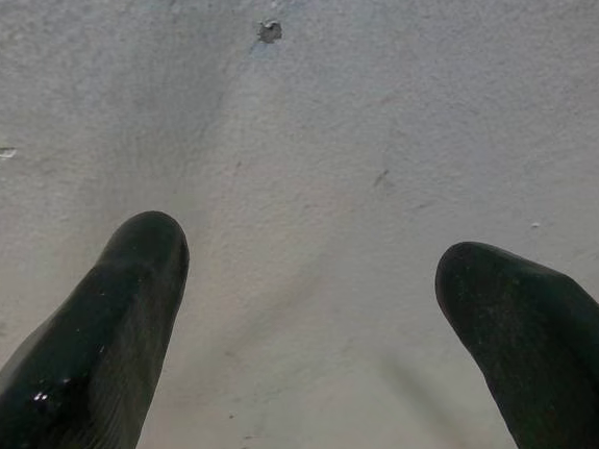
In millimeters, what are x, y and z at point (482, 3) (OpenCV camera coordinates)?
(63, -77, 147)

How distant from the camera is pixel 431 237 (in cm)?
21.9

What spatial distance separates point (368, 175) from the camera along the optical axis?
0.19 metres

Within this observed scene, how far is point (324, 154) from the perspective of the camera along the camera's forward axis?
17.5 centimetres

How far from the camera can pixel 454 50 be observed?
0.513ft

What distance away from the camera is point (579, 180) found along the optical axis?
0.21 m

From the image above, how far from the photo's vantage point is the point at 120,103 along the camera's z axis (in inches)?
5.64

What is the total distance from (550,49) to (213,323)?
0.20 meters

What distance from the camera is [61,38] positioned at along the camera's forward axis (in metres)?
0.13

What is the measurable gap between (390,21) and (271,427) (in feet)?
0.94

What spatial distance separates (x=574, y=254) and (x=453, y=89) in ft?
0.50

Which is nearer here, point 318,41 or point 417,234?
point 318,41

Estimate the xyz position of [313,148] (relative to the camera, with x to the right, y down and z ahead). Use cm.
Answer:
(0.5, -3.1, 17.1)

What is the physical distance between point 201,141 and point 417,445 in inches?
14.25

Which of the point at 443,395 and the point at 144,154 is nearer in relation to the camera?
the point at 144,154

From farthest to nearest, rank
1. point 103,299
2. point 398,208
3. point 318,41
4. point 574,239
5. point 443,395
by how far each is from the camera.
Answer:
point 443,395, point 574,239, point 398,208, point 318,41, point 103,299

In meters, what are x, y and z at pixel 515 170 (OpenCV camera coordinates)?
(0.101, -0.025, 0.200)

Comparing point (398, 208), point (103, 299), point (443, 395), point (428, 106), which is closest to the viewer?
point (103, 299)

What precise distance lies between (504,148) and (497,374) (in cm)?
13.7

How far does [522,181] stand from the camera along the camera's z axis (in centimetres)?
20.6

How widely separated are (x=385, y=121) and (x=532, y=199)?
99 mm

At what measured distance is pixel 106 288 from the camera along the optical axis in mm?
68

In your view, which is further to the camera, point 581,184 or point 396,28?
point 581,184
